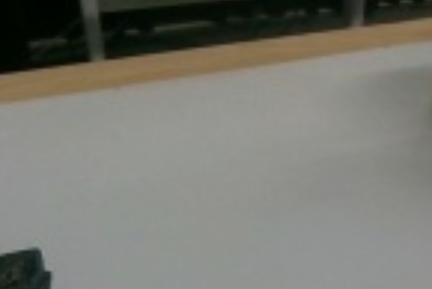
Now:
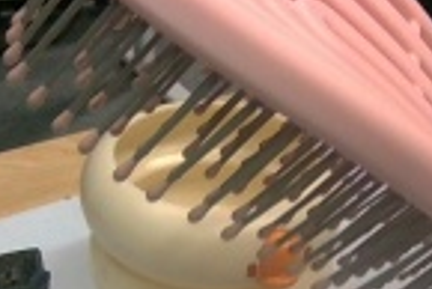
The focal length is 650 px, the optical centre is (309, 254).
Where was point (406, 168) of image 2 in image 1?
out of view
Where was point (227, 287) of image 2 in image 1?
out of view
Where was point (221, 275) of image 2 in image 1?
out of view
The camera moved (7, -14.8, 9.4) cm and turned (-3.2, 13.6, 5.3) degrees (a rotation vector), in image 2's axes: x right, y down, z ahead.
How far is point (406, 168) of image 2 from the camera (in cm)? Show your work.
In image 1: out of view, so can't triangulate
Depth by eye ≈ 7.2 cm
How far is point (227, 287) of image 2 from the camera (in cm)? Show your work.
In image 1: out of view, so can't triangulate
Depth by eye ≈ 23.2 cm
